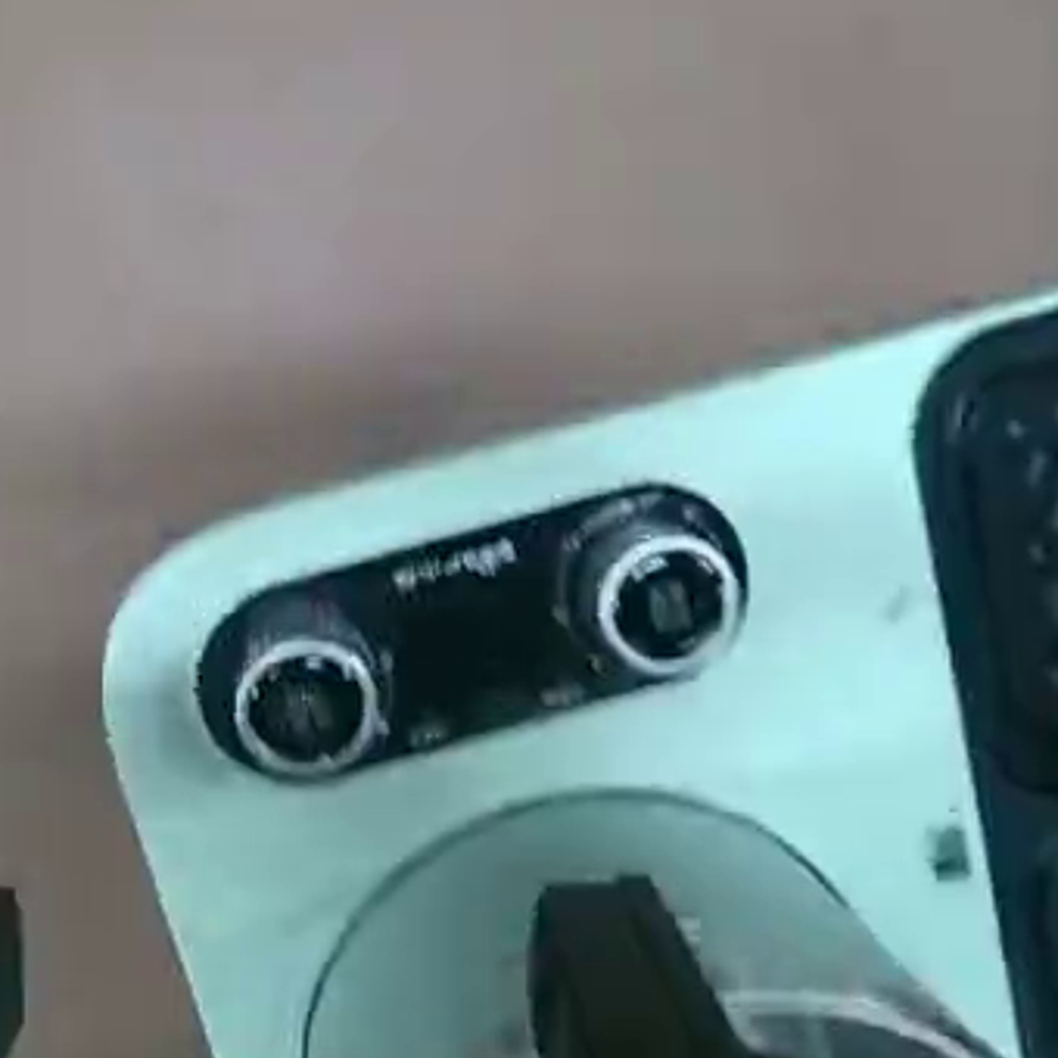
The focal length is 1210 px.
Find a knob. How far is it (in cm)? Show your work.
Pixel: (306, 683)
Edge pixels: (308, 605), (308, 779)
Apparent size = 779 - 605 = 174 px
Physical size ≈ 4.0 cm
Depth = focal length · physical size / apparent size = 1210 · 4.0 / 174 = 27.8 cm
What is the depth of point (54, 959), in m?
0.354
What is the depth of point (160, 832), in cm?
29.5
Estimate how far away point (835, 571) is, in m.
0.293
